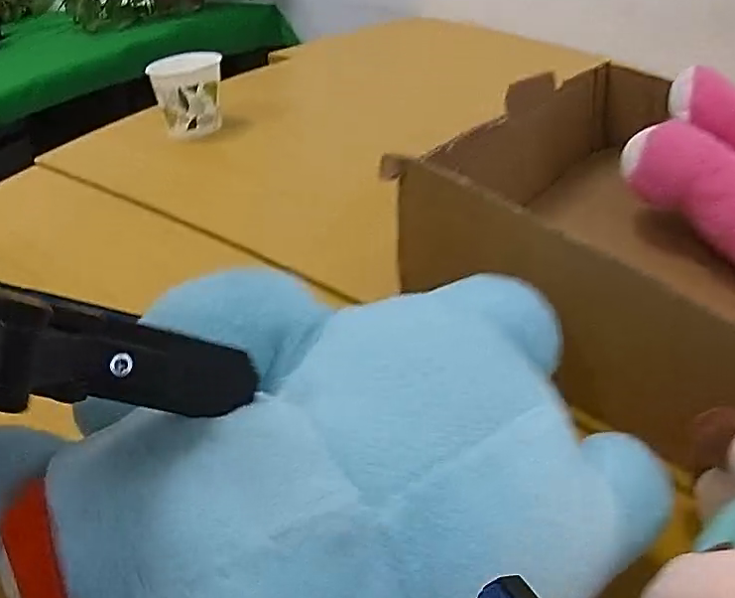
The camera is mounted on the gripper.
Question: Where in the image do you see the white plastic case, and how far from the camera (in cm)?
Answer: No white plastic case in view.

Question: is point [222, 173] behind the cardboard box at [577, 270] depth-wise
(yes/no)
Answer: Yes.

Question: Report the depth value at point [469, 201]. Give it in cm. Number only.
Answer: 26.2

